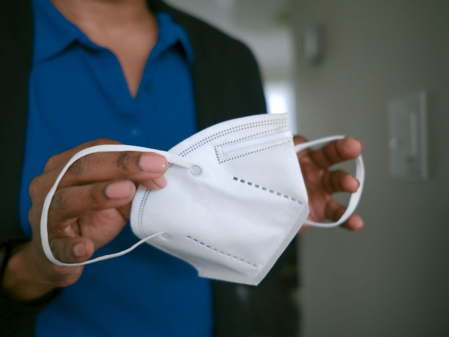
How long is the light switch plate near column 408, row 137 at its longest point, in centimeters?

About 11.2 cm.

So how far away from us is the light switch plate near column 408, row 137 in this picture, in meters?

0.537 m or so.

